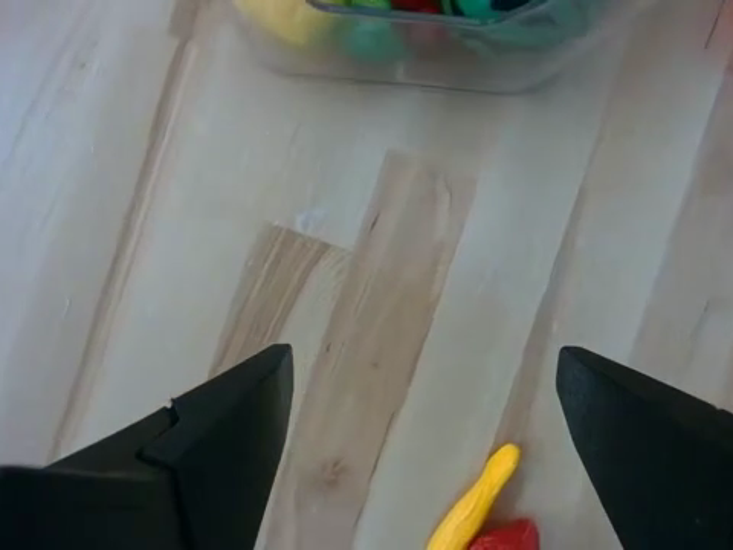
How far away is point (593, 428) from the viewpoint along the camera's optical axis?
0.295ft

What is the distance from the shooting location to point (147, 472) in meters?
0.056

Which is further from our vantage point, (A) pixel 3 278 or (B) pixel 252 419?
(A) pixel 3 278

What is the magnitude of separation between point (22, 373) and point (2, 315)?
0.028 metres

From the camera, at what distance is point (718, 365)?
21.9cm

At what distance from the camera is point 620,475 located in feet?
0.268

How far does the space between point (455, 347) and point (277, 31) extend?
0.162 meters

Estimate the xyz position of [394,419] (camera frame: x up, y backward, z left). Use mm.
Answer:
(-65, -222, -13)

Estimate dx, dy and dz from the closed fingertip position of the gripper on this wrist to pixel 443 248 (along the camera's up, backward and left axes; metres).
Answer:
(0.032, -0.112, -0.021)

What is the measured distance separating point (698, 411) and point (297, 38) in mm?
211

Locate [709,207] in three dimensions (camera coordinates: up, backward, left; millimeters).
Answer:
(31, -218, -156)

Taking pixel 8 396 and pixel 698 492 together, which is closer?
pixel 698 492

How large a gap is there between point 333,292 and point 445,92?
103 mm

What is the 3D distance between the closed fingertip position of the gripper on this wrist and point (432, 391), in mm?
119

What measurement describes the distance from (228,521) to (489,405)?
16.8 cm

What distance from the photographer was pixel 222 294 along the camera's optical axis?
8.80 inches

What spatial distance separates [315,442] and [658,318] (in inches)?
6.53

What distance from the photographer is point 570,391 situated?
0.330 feet

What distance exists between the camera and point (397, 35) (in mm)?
219

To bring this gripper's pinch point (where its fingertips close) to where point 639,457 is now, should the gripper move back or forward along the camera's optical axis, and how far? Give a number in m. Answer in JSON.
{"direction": "back", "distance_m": 0.032}

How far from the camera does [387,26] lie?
0.220m

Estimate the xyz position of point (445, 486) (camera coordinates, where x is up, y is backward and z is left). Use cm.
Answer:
(-9.6, -22.2, -3.6)

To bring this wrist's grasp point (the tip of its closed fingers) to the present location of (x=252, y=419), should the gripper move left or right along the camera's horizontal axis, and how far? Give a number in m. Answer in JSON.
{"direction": "left", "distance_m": 0.032}

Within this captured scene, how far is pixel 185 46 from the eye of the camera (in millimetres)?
223
